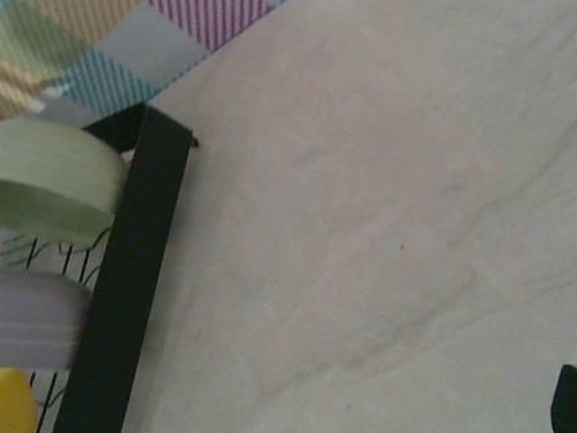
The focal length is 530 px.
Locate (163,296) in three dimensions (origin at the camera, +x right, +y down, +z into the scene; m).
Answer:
(-0.104, 0.066, 0.442)

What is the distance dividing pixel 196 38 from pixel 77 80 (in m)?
0.15

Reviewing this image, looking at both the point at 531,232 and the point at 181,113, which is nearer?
the point at 531,232

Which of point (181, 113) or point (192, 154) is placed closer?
point (192, 154)

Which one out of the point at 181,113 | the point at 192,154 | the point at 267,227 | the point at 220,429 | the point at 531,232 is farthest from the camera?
the point at 181,113

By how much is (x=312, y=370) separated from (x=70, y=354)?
167mm

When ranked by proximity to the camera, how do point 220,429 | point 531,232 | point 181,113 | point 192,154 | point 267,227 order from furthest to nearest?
point 181,113 → point 192,154 → point 267,227 → point 220,429 → point 531,232

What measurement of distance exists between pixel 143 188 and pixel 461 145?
0.24 metres

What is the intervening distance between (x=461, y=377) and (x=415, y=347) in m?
0.03

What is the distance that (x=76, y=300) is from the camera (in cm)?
37.9

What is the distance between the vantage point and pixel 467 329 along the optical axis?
26.9cm

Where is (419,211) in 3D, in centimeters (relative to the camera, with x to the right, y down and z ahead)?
(7.7, -0.3, 31.1)

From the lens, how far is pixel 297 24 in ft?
1.50

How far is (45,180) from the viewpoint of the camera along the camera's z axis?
1.215 ft

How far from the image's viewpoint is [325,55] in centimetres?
41.8

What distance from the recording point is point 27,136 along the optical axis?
0.38 metres

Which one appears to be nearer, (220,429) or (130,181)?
(220,429)

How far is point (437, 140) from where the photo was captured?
32.1 cm

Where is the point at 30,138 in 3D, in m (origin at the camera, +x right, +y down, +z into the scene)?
(-0.188, -0.057, 0.381)

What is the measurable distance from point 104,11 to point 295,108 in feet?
0.79

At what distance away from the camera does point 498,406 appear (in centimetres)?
24.7

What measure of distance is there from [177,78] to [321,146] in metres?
0.28

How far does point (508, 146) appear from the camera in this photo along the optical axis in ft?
0.95
